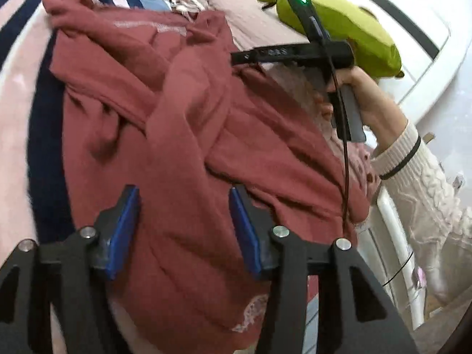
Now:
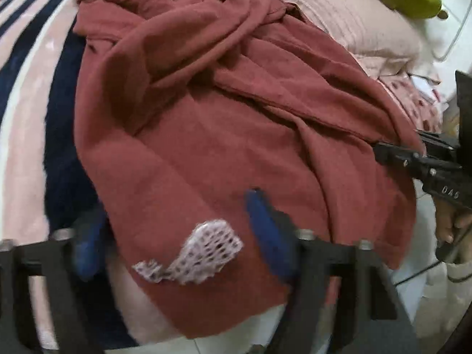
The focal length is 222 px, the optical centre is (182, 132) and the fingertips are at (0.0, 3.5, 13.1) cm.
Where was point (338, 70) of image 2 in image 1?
[304, 144]
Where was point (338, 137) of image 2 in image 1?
[302, 209]
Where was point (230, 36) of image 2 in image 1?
[219, 111]
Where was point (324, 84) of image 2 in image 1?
[293, 160]
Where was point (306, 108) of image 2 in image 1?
[281, 188]
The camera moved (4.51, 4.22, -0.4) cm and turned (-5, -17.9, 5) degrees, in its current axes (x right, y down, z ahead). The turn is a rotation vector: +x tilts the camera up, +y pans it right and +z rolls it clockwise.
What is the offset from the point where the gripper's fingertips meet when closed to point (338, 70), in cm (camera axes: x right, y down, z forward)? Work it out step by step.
In image 1: (304, 144)
Lens distortion: too large to triangulate
Depth ≈ 17.6 cm
Right of the camera ≈ 15.6 cm
Down from the camera ≈ -6.3 cm
From the fingertips = (right, down, depth) − fingertips = (15.6, -6.3, 17.6) − (0.0, 3.5, 13.1) = (15.6, -9.8, 4.5) cm
If I closed now, would that point be between the fingertips? no
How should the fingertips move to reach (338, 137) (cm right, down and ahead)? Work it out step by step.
In image 1: (302, 209)
Lens distortion: significant, but it mostly cancels in the depth
Without the rotation = (302, 209) rotated by (5, 17.9, -5) degrees = (416, 189)
Parallax in x = 416 − 338 = 78 px
Pixels from centre = 416 − 182 = 234 px
Depth = (focal length × move right − pixels from centre × move ahead) / parallax = (222 × 4.51 − 234 × (-0.4)) / 78 = (1001.22 − (-93.6)) / 78 = 1094.82 / 78 = 14.0 cm
Right of the camera ≈ 12.0 cm
Down from the camera ≈ 0.3 cm
From the fingertips = (right, down, depth) − fingertips = (12.0, 0.3, 14.0) − (0.0, 3.5, 13.1) = (12.0, -3.2, 0.9) cm
If I closed now, would that point be between the fingertips? no
